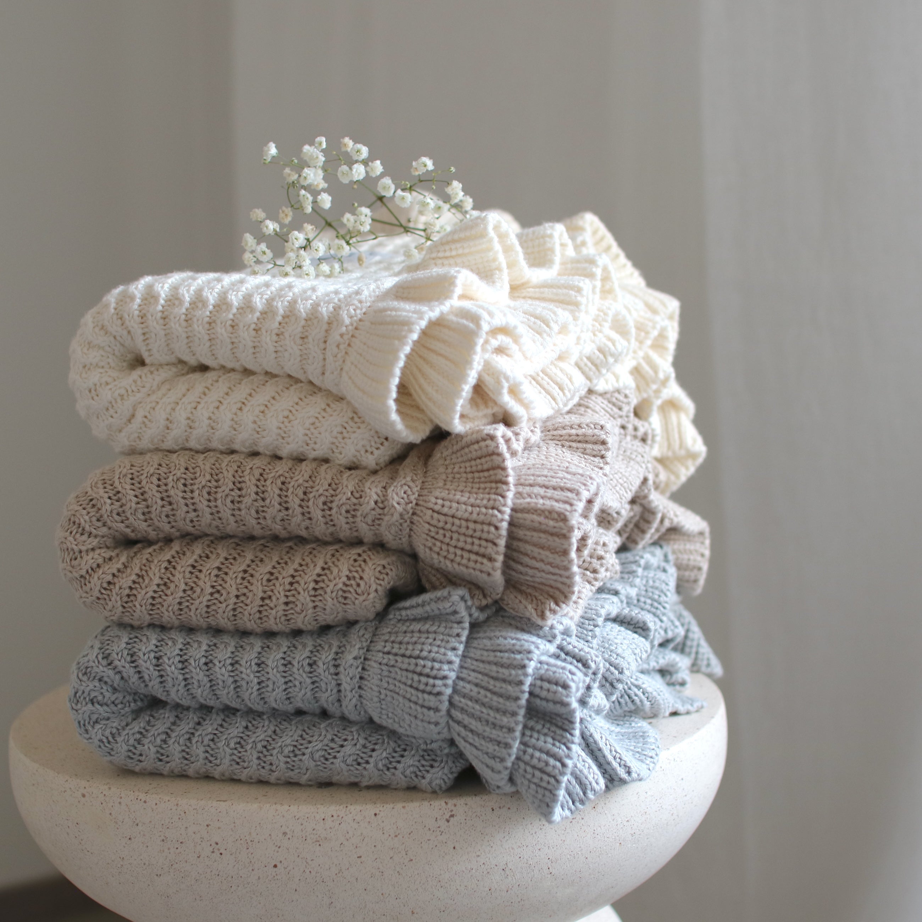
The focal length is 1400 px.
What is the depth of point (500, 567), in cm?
63.1
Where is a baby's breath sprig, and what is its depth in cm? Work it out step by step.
Location: (356, 224)
Endpoints: (243, 235), (463, 191)
Apparent span = sqrt((463 - 243)**2 + (235 - 191)**2) = 224 px
True span ~ 13.3 cm
Depth = focal length * true span / apparent span = 1400 * 13.3 / 224 = 83.1 cm
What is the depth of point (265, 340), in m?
0.672
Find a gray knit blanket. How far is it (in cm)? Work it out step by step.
Location: (410, 696)
Endpoints: (74, 710), (719, 673)
Apparent span = sqrt((719 - 74)**2 + (710 - 673)**2) = 646 px
True span ~ 30.4 cm
Depth = focal length * true span / apparent span = 1400 * 30.4 / 646 = 65.9 cm
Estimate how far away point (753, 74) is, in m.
1.049
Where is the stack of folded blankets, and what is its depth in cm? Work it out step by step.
Location: (390, 521)
Endpoints: (63, 553), (699, 461)
Apparent span = sqrt((699 - 63)**2 + (553 - 461)**2) = 643 px
True span ~ 30.8 cm
Depth = focal length * true span / apparent span = 1400 * 30.8 / 643 = 67.1 cm
